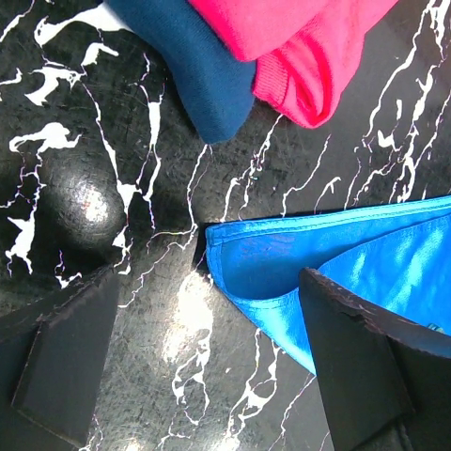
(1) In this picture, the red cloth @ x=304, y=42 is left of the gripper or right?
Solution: right
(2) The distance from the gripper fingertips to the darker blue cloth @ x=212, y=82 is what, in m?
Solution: 0.074 m
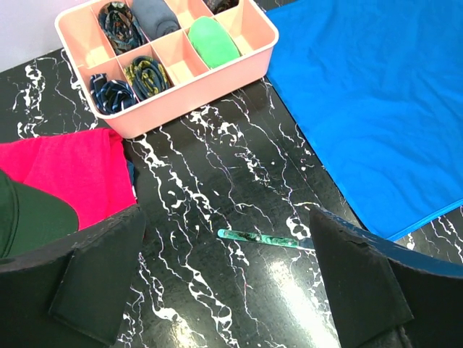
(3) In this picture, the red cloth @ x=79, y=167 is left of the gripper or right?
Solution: left
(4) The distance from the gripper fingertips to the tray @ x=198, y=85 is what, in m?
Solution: 0.323 m
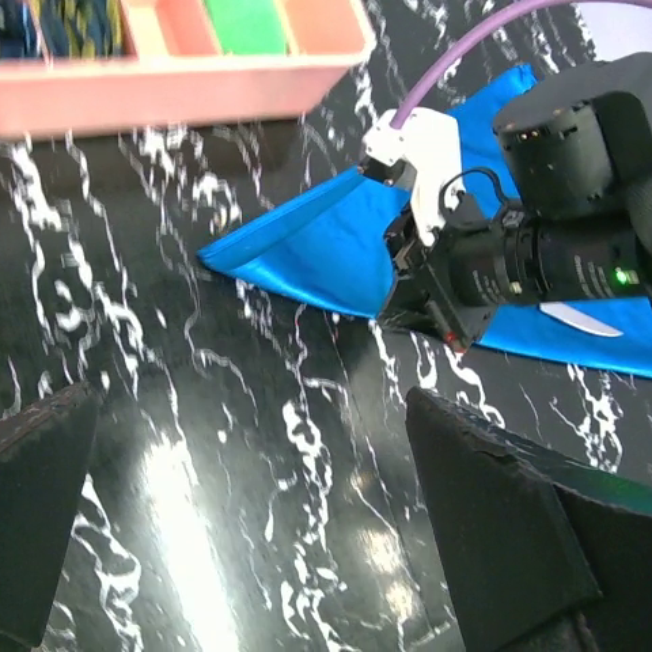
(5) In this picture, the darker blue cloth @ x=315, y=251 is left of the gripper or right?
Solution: right
